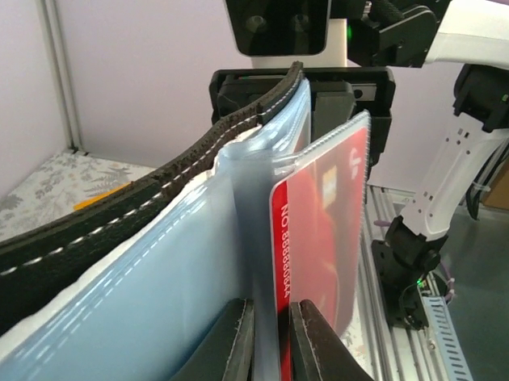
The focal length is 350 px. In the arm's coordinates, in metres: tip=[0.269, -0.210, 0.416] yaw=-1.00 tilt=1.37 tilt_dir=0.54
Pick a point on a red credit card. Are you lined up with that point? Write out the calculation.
Red credit card: pixel (316, 198)
Where the gripper would land if lowered straight down: (273, 319)
Gap right in the picture ≈ 0.009 m
Gap up in the picture ≈ 0.021 m
Picture right, in the arm's axes = (cos(yaw), sin(yaw)) = (cos(-1.00), sin(-1.00)) = (0.540, -0.841)
Picture up, in the arm's axes = (-sin(yaw), cos(yaw)) = (0.841, 0.540)
Move = gap right × picture right + gap up × picture up = 0.009 × (0.540, -0.841) + 0.021 × (0.841, 0.540) = (0.023, 0.004) m
New position = tip + move = (0.269, -0.210) + (0.023, 0.004) = (0.292, -0.206) m
Distance to move = √(0.023² + 0.004²) = 0.023 m
Lined up (within 0.02 m)? 0.023 ≥ 0.02, so no
